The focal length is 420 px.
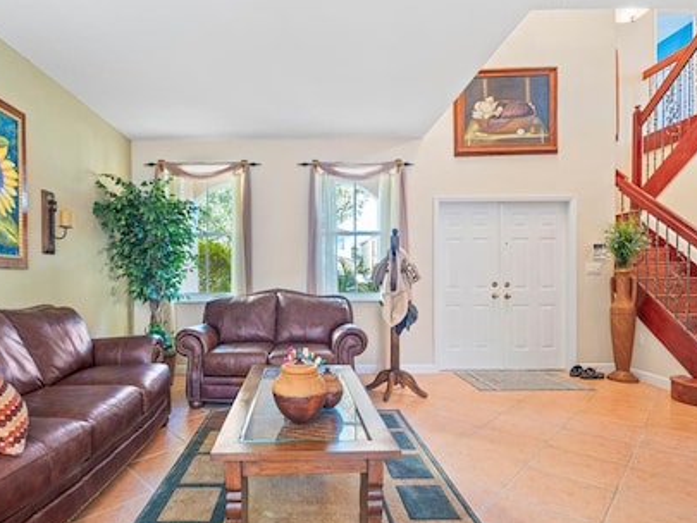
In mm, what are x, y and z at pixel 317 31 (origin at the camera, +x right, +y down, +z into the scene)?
(-226, -1476, 2745)

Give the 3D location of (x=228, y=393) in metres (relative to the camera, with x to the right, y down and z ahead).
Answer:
(-1.06, 1.14, 3.45)

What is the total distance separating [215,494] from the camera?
2.03 m

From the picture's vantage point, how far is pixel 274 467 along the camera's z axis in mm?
1515

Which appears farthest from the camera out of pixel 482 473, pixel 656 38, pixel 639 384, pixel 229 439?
pixel 656 38

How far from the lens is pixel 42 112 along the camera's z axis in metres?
3.03

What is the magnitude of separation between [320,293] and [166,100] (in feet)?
8.20

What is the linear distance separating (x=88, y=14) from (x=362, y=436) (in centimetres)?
283

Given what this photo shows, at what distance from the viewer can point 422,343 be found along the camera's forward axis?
4.88m

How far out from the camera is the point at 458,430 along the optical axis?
308 centimetres

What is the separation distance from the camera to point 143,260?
3.86m

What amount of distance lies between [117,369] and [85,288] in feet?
4.52

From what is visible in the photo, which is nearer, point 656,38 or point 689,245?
point 689,245

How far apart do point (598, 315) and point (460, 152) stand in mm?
2467

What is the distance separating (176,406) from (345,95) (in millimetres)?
3123

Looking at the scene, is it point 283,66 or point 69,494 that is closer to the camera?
point 69,494

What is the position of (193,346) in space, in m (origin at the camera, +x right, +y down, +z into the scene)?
(-1.37, 0.75, 3.47)

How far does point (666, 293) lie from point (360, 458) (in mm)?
4679

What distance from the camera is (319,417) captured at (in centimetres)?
192

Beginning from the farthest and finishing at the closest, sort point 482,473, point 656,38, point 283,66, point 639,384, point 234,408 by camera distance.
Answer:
1. point 656,38
2. point 639,384
3. point 283,66
4. point 482,473
5. point 234,408

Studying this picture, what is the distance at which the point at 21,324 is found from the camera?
2412 mm

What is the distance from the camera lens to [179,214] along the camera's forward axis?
3985mm
